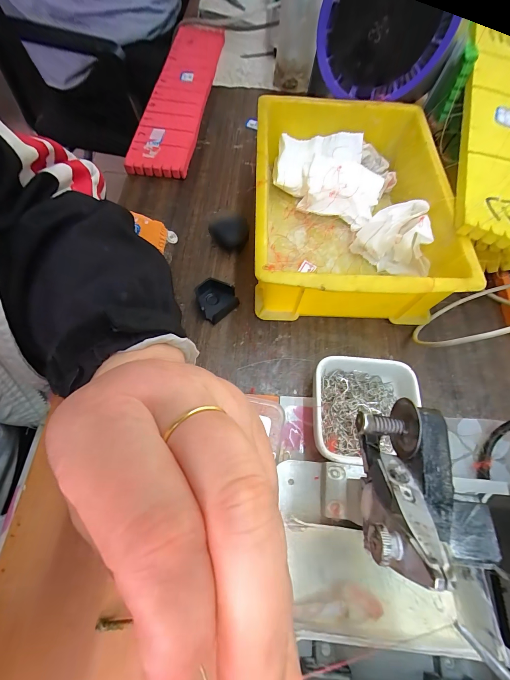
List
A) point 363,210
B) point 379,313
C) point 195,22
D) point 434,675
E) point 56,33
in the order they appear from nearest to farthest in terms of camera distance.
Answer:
point 434,675, point 379,313, point 363,210, point 195,22, point 56,33

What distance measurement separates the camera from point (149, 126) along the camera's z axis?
0.382 meters

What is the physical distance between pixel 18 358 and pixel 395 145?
0.429 meters

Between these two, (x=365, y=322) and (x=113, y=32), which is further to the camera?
(x=113, y=32)

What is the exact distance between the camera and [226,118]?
42.0 cm

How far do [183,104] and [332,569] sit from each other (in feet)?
1.766

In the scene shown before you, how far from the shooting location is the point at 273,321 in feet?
0.931

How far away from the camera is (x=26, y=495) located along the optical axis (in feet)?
0.701

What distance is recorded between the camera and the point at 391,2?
0.933 ft

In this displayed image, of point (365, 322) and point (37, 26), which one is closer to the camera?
point (365, 322)

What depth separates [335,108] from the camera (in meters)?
0.320

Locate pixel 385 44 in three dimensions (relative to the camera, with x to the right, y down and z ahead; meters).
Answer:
(0.145, -0.328, 0.323)

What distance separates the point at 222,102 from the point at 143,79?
0.267 metres

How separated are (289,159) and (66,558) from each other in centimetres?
46.7

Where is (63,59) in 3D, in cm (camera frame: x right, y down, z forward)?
(-38.3, -56.1, 58.4)

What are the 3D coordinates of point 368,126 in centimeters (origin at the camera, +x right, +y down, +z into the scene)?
(12.9, -24.1, 33.1)

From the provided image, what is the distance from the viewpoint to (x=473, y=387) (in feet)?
0.878

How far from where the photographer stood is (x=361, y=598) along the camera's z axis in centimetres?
16.2

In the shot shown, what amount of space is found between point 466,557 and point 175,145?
17.94 inches

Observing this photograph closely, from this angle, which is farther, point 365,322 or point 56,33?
point 56,33

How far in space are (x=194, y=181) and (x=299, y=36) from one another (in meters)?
0.294

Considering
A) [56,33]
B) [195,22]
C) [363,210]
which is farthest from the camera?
[56,33]

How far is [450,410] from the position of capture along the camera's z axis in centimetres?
25.9
